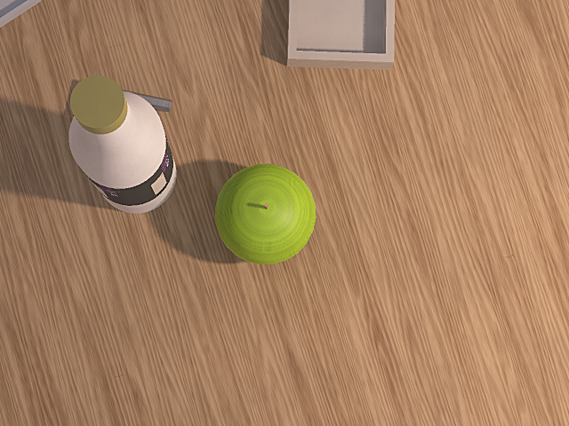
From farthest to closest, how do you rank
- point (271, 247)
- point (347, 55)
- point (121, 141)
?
point (347, 55) > point (271, 247) > point (121, 141)

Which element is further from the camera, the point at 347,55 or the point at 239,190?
the point at 347,55

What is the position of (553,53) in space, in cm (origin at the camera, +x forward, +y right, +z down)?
(87.9, 20.9, -12.4)

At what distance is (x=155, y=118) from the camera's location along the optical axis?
0.711 metres

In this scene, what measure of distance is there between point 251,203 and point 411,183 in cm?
14.1

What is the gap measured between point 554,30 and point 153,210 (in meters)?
0.341

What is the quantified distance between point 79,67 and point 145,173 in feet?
0.603

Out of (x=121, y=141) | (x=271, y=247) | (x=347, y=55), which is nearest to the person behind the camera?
(x=121, y=141)

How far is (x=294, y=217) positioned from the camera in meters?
0.790

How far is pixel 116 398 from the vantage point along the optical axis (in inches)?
32.68

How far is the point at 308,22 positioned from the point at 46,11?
0.201 m

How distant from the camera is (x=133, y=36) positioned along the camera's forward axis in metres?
0.869

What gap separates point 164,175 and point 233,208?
0.178 ft

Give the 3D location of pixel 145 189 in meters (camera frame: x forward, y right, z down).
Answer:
(0.762, -0.094, -0.016)

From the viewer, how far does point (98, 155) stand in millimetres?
686

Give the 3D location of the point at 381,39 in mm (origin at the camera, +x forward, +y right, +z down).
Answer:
(872, 75, -134)

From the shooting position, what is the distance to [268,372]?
83.6 centimetres

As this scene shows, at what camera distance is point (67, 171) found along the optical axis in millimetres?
852

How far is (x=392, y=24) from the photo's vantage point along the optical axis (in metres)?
0.854

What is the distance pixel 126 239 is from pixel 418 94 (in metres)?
0.249

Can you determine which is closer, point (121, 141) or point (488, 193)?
point (121, 141)

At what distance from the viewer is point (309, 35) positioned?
0.871 meters

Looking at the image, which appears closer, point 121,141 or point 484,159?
point 121,141
